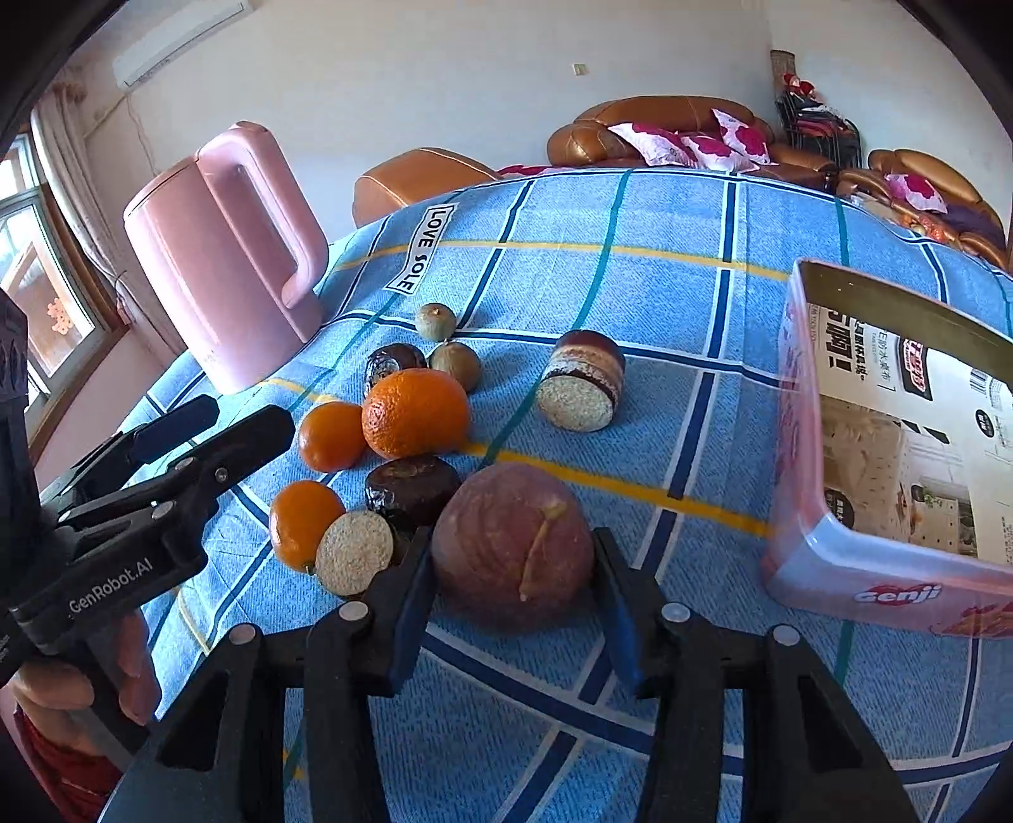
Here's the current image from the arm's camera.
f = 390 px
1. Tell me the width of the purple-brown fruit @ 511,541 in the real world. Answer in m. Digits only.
0.042
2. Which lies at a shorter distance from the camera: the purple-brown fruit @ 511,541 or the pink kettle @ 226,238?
purple-brown fruit
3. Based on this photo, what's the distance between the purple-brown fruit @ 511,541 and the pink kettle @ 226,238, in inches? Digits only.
12.5
